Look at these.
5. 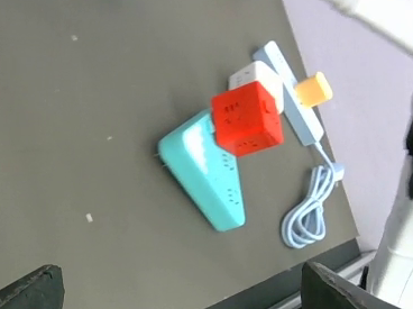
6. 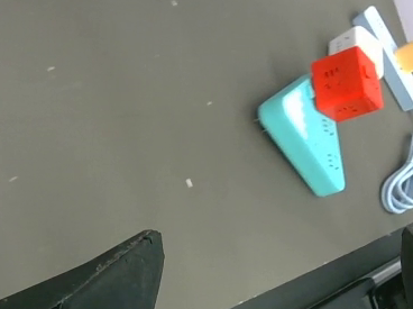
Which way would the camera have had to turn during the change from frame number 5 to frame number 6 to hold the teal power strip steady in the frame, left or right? right
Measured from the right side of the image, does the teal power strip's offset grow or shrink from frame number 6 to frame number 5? grow
